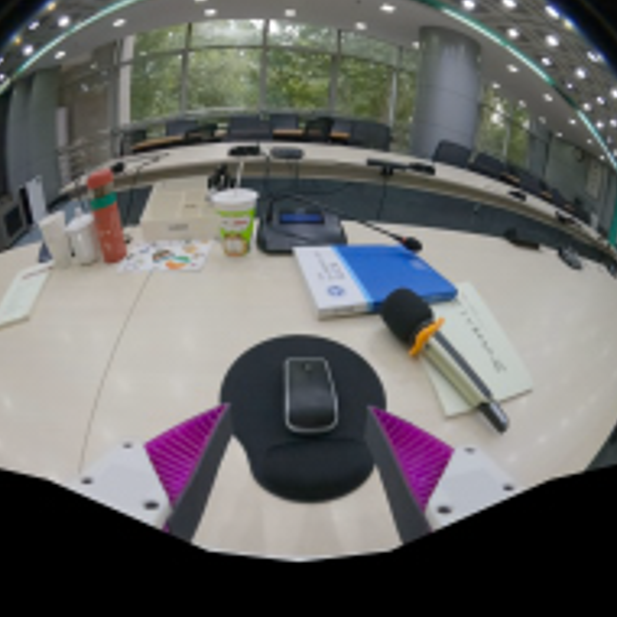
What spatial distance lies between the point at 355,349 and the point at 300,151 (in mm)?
1543

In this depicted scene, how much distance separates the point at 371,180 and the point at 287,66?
4086mm

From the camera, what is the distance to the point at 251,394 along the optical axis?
34.0 centimetres

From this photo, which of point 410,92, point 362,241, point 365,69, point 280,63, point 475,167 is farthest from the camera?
point 410,92

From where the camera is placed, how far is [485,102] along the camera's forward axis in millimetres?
3848

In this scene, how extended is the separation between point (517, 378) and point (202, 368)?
49.9 cm

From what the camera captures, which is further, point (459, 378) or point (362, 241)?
point (362, 241)

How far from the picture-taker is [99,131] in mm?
3274

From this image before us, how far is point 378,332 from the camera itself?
0.451 m

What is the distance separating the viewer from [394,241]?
734mm

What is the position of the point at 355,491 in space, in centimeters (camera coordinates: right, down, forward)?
(5.2, 19.6, 25.4)

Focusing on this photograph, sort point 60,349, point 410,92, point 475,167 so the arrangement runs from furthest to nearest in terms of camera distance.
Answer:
point 410,92 → point 475,167 → point 60,349

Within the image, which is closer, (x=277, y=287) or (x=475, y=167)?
(x=277, y=287)

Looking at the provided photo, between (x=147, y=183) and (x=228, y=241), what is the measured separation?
1382mm

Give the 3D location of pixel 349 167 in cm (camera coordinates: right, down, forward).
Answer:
(25.7, -87.2, 159.6)

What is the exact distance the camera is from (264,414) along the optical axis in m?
0.320

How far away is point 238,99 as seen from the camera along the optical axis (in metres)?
3.907

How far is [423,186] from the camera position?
1.714 meters

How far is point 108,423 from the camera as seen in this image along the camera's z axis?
0.888 ft

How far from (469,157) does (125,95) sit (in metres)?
5.751

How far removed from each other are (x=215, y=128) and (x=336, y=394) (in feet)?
9.612

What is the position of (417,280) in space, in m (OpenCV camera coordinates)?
(0.212, -0.053, 0.525)

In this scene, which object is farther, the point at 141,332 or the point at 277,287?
the point at 277,287
